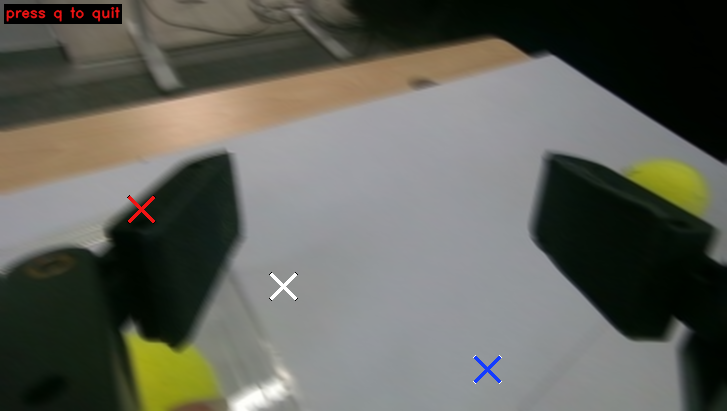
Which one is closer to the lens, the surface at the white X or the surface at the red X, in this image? the surface at the red X
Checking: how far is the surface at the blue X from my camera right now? roughly 23.7 centimetres
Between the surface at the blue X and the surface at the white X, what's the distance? roughly 14.2 centimetres
